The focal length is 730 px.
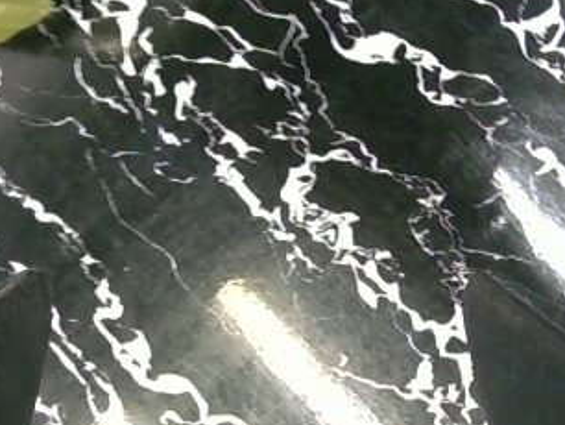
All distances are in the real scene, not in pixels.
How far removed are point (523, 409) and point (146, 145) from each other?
307 mm

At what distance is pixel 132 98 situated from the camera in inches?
15.45

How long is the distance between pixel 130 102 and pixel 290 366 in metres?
0.17

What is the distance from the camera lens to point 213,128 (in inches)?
15.20

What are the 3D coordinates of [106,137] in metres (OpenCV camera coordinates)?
(-0.098, -0.042, 0.400)

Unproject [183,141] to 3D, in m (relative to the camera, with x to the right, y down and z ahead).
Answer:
(-0.054, -0.039, 0.391)

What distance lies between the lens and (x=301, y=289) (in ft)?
1.29

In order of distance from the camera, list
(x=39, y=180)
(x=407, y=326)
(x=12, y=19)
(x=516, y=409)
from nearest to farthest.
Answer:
(x=516, y=409), (x=12, y=19), (x=407, y=326), (x=39, y=180)

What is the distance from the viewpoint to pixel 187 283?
1.334ft

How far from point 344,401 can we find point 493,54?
19.9 centimetres

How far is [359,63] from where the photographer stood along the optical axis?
36.4 cm

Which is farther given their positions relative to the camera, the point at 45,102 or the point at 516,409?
the point at 45,102

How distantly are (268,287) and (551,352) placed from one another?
11.59 inches

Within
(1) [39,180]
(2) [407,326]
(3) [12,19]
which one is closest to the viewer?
(3) [12,19]

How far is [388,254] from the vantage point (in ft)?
1.25

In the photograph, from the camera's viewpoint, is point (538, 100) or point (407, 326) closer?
point (538, 100)

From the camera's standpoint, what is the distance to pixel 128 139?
397 millimetres

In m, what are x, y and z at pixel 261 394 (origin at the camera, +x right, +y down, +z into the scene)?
(-0.012, 0.102, 0.410)

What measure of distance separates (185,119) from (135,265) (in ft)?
0.29

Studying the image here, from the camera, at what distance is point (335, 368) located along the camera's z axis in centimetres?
39.8

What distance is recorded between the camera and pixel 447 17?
1.149 ft

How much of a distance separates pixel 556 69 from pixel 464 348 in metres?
0.15

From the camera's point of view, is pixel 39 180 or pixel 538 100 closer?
pixel 538 100
